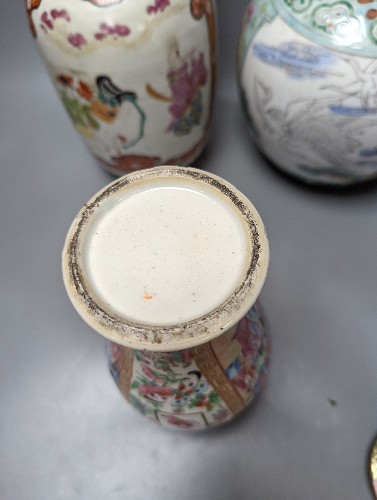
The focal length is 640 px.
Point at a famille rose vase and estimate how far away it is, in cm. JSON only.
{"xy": [174, 292], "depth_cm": 30.1}
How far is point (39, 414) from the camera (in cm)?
41.0
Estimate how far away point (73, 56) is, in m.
0.37
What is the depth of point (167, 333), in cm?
28.4
